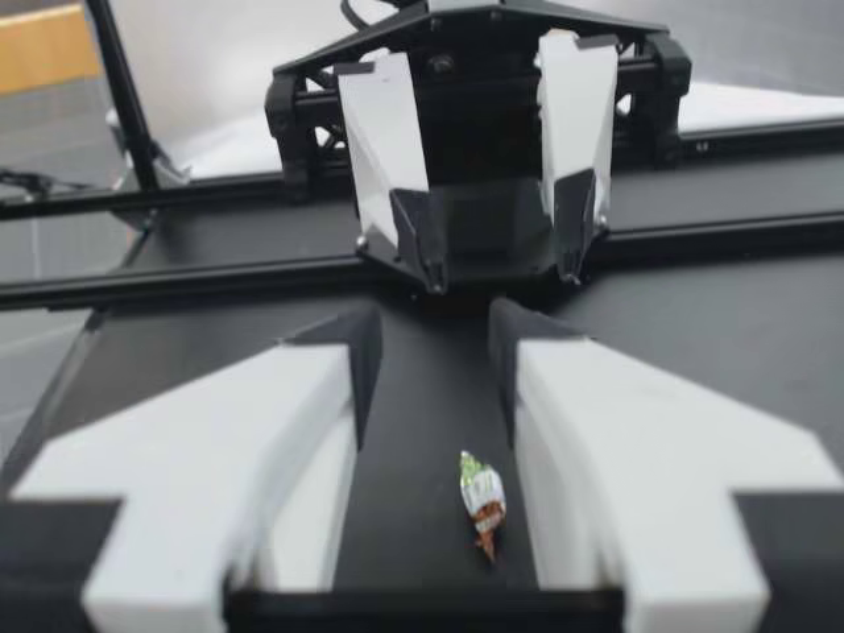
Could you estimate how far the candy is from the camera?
approx. 44.7 cm
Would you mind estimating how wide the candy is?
approx. 2.2 cm
